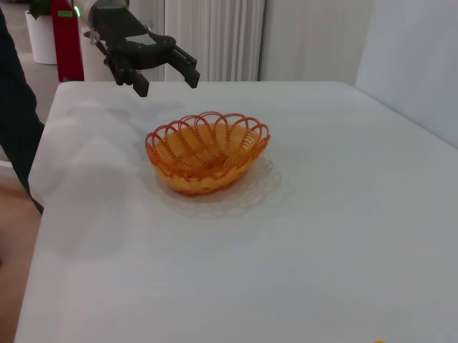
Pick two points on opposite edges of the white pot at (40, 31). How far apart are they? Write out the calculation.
Physical size ≈ 34.1 cm
Edges: (38, 17), (44, 63)
Size in pixels = √((44 - 38)² + (63 - 17)²) = 46 px
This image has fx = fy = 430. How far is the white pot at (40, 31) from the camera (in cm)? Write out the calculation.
Depth = focal length · physical size / size in pixels = 430 · 34.1 / 46 = 318.8 cm
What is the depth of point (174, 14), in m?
1.738
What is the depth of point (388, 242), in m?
0.427
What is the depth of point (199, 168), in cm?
53.0
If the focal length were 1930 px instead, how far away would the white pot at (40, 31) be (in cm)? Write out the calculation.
Depth = focal length · physical size / size in pixels = 1930 · 34.1 / 46 = 1430.7 cm
